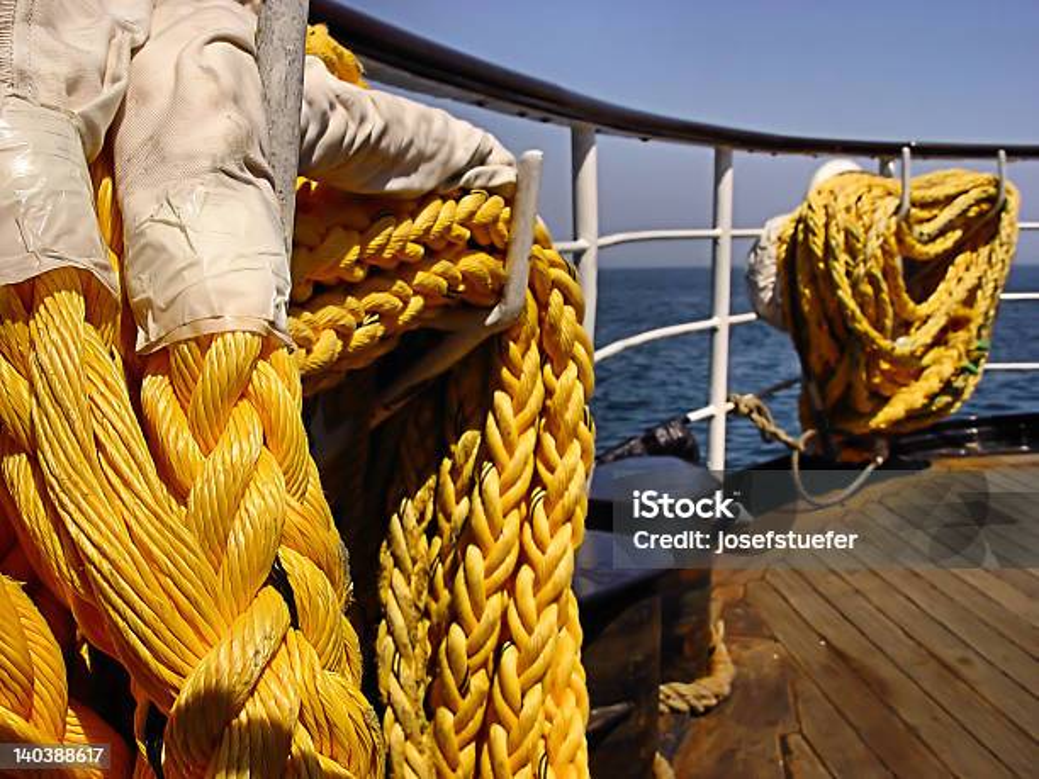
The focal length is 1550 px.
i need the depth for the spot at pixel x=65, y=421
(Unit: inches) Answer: 75.0 inches
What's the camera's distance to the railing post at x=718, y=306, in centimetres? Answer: 472.0 centimetres
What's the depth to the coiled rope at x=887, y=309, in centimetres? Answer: 435.2 centimetres
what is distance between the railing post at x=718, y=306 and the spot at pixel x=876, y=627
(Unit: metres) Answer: 1.397 metres
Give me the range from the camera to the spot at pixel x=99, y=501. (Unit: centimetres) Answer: 189.7 centimetres
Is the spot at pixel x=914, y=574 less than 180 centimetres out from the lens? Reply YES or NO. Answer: NO
